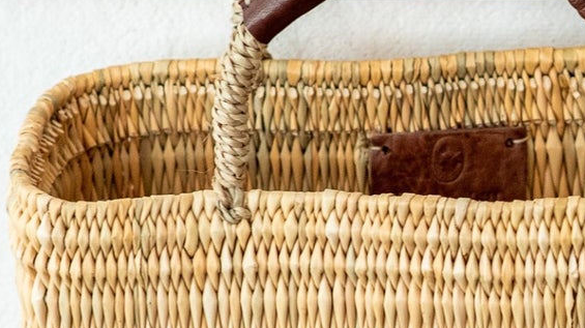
**Question:** how long is the embossed leather tag
**Answer:** Looks like 2.6 inches.

**Question:** What distance separates the woven straw basket bag from the camera?
**Answer:** The camera is 31.2 inches from the woven straw basket bag.

